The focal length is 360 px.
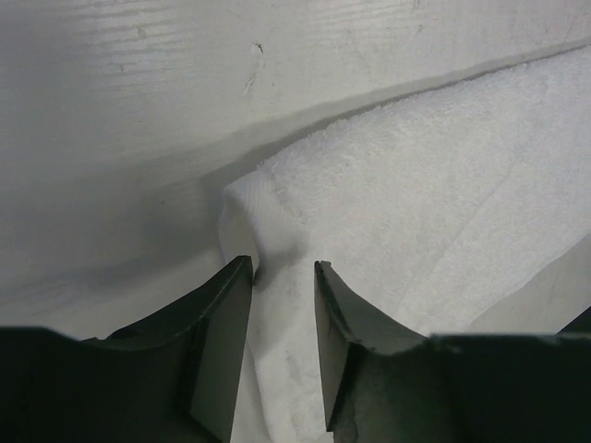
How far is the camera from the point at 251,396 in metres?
0.213

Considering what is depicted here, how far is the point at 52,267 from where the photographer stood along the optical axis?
0.131 metres

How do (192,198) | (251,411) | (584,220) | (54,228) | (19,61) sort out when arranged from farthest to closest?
1. (584,220)
2. (251,411)
3. (192,198)
4. (54,228)
5. (19,61)

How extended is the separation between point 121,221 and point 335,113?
0.104 m

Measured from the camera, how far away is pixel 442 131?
0.678 ft

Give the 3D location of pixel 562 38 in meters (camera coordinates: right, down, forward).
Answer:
(0.183, -0.127, 0.244)

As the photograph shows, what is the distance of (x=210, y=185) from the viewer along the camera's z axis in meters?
0.151

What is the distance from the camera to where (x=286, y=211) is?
0.157m

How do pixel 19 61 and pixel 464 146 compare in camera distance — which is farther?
pixel 464 146

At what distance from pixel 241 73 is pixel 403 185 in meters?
0.111

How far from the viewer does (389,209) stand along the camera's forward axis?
0.207m

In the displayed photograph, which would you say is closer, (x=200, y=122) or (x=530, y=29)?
(x=200, y=122)

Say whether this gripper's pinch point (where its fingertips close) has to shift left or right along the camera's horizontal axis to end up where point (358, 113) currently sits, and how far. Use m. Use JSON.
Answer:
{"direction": "right", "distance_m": 0.037}

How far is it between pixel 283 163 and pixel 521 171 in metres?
0.216

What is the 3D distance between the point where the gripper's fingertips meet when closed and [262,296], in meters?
0.025

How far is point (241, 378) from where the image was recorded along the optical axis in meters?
0.203

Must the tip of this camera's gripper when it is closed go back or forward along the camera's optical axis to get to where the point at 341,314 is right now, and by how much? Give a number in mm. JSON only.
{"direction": "back", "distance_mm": 61}

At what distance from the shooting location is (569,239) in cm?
38.3

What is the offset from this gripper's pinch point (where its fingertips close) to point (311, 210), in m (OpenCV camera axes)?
(0.013, -0.024, 0.018)

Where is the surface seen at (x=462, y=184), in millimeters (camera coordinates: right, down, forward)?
(110, -27, 236)

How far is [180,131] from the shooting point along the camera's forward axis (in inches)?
5.40

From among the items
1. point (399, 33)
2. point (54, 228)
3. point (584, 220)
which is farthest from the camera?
point (584, 220)

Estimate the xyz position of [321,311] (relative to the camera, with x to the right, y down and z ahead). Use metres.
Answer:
(0.007, 0.021, 0.090)

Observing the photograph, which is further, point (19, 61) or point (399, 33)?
point (399, 33)

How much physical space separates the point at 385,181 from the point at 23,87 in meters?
0.159

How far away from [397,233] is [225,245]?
10.8 centimetres

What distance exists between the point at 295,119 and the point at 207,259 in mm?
74
